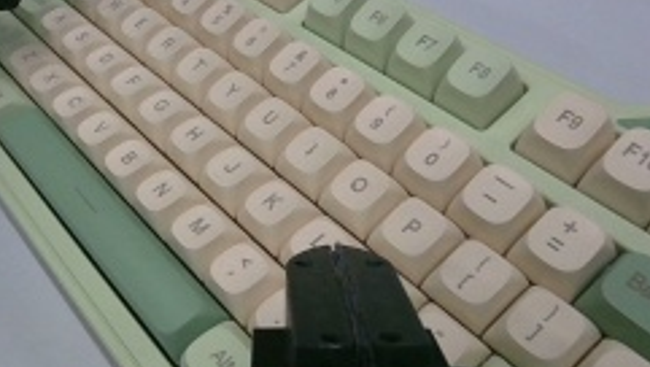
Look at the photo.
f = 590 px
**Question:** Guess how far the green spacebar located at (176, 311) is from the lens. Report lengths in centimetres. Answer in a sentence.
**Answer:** The estimated depth of the green spacebar located at (176, 311) from the camera is 14.9 centimetres.

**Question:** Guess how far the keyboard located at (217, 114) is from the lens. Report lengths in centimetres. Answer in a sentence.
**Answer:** The estimated depth of the keyboard located at (217, 114) from the camera is 18.4 centimetres.

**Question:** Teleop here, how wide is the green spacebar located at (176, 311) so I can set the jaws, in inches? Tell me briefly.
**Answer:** The green spacebar located at (176, 311) is roughly 0.7 inches across.

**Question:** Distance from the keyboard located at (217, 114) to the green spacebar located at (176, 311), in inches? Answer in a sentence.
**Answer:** As the crow flies, the green spacebar located at (176, 311) to the keyboard located at (217, 114) is 2.7 inches.

